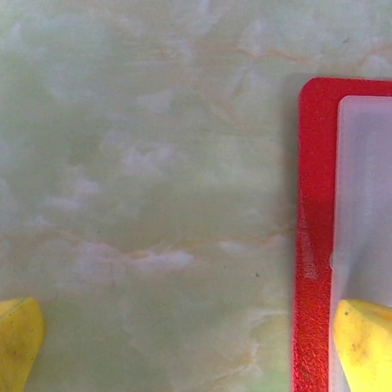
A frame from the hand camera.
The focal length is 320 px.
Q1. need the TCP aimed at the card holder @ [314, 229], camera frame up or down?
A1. Up

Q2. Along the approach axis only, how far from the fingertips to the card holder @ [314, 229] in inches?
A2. Roughly 0.5 inches

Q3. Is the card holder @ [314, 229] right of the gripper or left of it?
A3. Right

